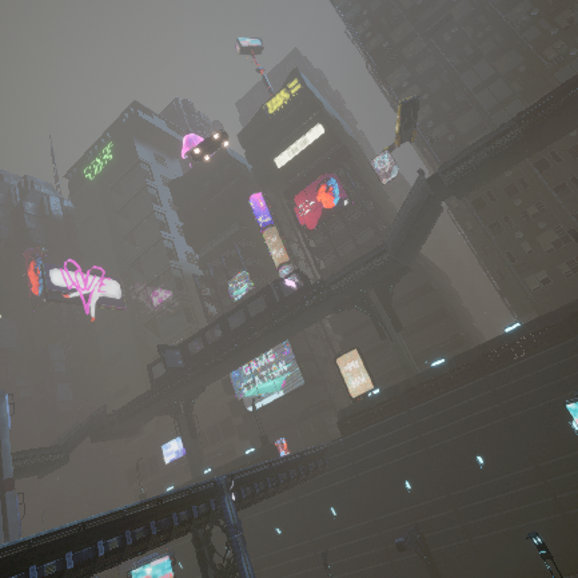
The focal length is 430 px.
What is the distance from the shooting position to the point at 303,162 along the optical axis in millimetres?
54933

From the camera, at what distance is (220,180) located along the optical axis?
60.9 metres

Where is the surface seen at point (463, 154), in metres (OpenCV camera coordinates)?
(13.55, -10.51, 33.27)

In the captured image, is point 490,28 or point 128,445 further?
point 128,445

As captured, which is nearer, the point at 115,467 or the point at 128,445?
the point at 128,445

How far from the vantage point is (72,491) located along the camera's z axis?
243ft

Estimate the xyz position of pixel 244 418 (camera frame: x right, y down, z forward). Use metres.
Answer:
(-5.65, 16.32, 54.10)

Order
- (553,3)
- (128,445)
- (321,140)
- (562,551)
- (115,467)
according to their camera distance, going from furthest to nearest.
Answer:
1. (115,467)
2. (128,445)
3. (321,140)
4. (553,3)
5. (562,551)

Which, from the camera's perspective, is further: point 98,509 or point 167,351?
point 98,509

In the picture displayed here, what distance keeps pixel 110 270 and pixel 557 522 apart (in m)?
74.5

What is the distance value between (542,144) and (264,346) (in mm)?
30193

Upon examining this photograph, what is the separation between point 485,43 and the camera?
44649mm

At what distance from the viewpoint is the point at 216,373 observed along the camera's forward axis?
4620 centimetres

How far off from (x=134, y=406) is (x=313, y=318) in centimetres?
2358

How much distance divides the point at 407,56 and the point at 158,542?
5216 cm

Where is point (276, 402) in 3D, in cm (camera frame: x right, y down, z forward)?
(-154, 1372, 5196)

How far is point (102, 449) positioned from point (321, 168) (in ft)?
200

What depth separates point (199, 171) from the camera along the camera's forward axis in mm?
63604

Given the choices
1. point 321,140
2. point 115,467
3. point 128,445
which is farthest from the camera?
point 115,467

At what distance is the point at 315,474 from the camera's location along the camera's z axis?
32663mm

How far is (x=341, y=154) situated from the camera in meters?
50.6

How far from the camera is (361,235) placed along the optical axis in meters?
49.4

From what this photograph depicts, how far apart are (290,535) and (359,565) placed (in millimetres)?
6229
